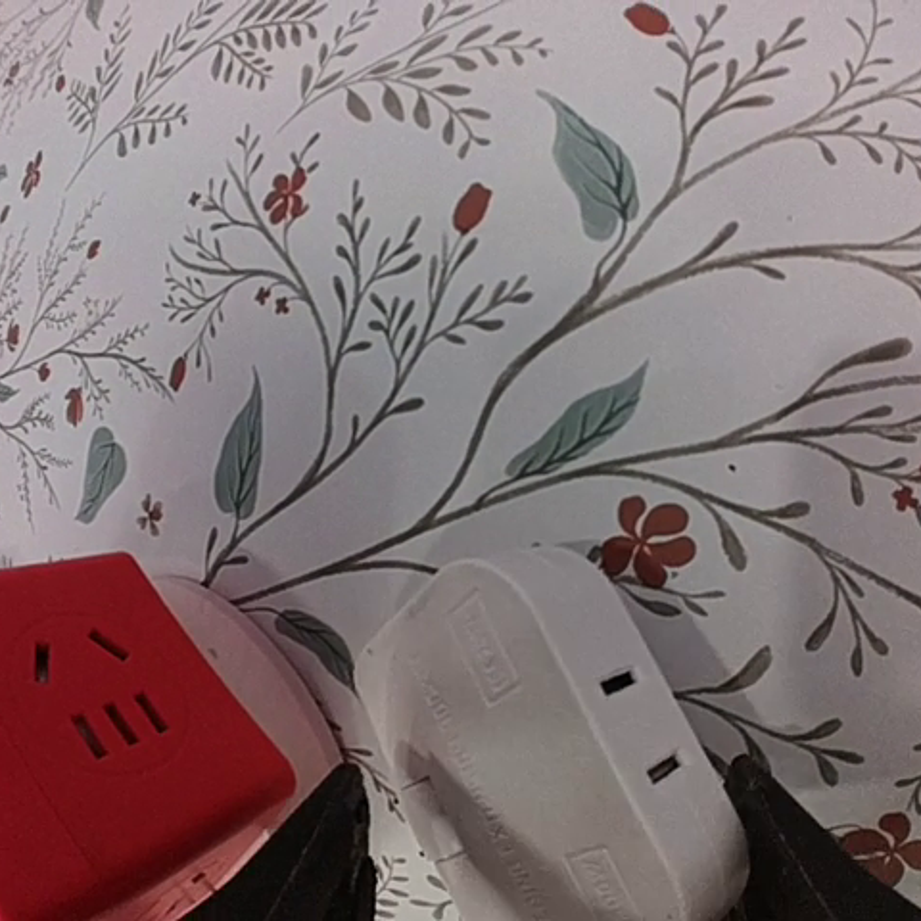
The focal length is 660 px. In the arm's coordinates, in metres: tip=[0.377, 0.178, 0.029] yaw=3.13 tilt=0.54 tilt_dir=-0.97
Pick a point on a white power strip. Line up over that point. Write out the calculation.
White power strip: pixel (555, 778)
Going straight down, the gripper lands at: (542, 795)
Gap right in the picture ≈ 0.005 m
Gap up in the picture ≈ 0.008 m
Picture right, in the arm's axes = (cos(yaw), sin(yaw)) = (cos(3.13), sin(3.13)) = (-1.000, 0.012)
Picture up, in the arm's axes = (-sin(yaw), cos(yaw)) = (-0.012, -1.000)
Move = gap right × picture right + gap up × picture up = 0.005 × (-1.000, 0.012) + 0.008 × (-0.012, -1.000) = (-0.005, -0.008) m
Goal = tip + move = (0.377, 0.178) + (-0.005, -0.008) = (0.372, 0.170) m
Distance to move = √((-0.005)² + (-0.008)²) = 0.009 m
Lined up before moving (within 0.02 m)? 0.009 < 0.02, so yes
